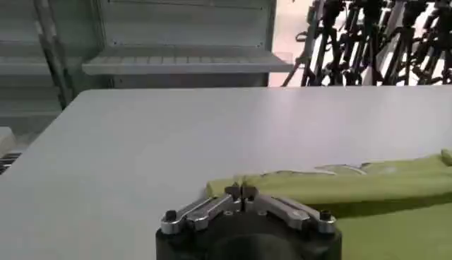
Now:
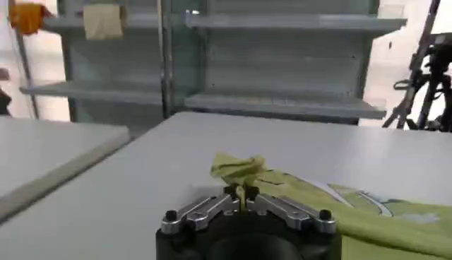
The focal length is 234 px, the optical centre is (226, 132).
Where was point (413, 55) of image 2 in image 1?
[310, 8]
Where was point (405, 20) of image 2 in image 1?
out of view
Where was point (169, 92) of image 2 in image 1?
[57, 56]
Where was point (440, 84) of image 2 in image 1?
[329, 36]
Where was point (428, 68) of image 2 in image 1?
[321, 21]
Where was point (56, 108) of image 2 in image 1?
out of view
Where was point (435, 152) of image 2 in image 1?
[341, 109]
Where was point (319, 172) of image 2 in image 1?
[261, 150]
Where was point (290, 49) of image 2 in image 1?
out of view
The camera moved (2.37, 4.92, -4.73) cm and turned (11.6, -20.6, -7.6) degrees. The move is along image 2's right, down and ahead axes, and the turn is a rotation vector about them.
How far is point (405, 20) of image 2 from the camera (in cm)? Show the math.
Same point in image 1: out of view, so can't triangulate
Depth ≈ 89.6 cm
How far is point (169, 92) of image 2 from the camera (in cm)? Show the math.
Same point in image 1: (57, 56)
Lens distortion: small
Without the rotation = (57, 56) rotated by (-11.6, 20.6, 7.6) degrees = (173, 101)
Parallax in y = 101 - 92 = 9 px, too small to triangulate
Depth ≈ 102.3 cm
